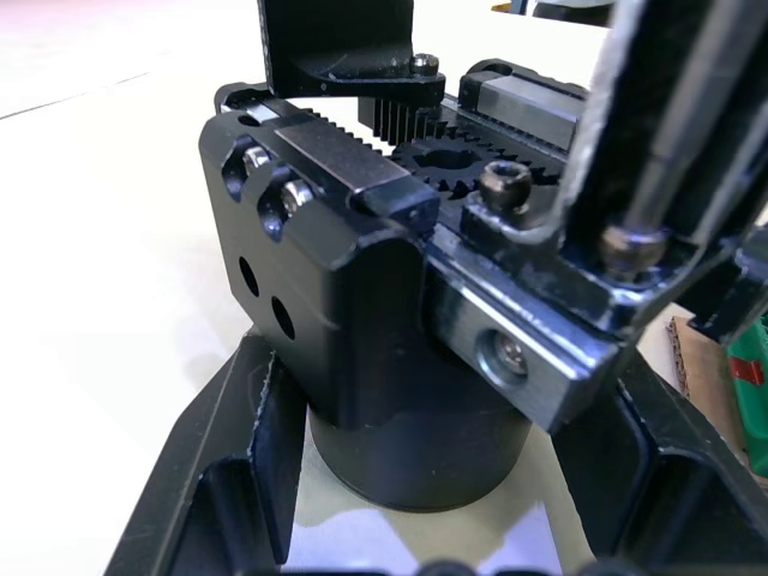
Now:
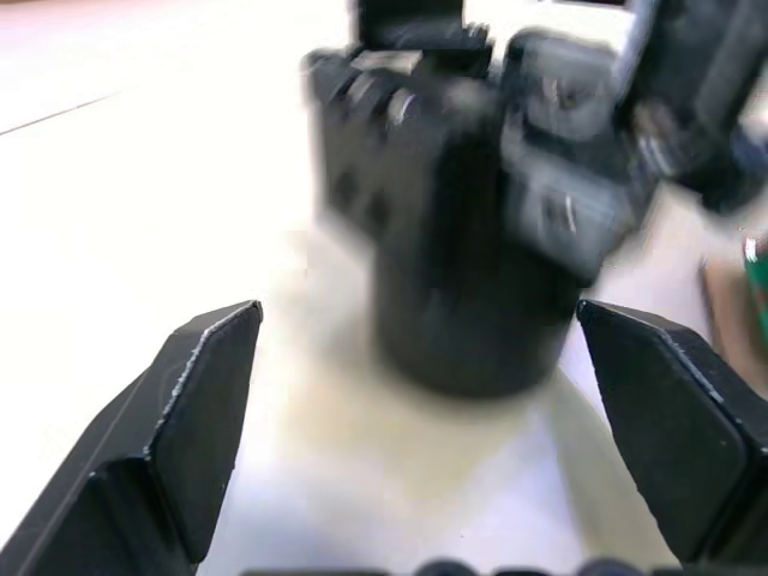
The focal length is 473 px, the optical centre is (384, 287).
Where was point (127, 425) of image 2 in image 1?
on the gripper
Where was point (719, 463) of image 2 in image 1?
on the gripper
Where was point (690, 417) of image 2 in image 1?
on the gripper
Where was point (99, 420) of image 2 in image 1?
on the gripper
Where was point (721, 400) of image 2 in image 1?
on the gripper
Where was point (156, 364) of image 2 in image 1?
on the gripper
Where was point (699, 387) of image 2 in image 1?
on the gripper
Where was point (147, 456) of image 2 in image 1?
on the gripper
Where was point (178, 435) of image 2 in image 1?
on the gripper
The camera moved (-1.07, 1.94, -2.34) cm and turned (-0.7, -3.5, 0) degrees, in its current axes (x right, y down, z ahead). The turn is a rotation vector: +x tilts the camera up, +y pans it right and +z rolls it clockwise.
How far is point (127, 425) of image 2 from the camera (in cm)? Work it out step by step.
In image 1: it moves with the camera, so can't triangulate
Estimated depth ≈ 6.0 cm
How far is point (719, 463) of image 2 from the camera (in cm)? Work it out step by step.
In image 1: it moves with the camera, so can't triangulate
Estimated depth ≈ 6.1 cm
